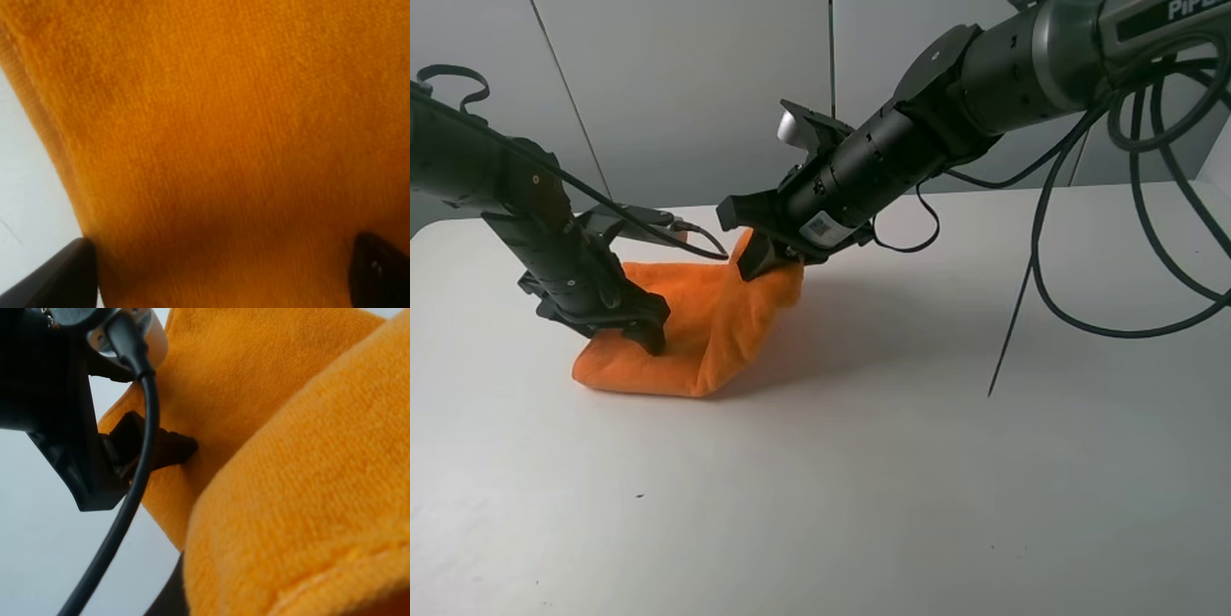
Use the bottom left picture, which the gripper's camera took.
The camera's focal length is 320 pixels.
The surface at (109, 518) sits 30cm from the camera.
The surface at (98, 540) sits 30cm from the camera.
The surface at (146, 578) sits 26cm from the camera.
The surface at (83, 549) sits 31cm from the camera.
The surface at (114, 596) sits 28cm from the camera.
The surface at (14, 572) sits 36cm from the camera.
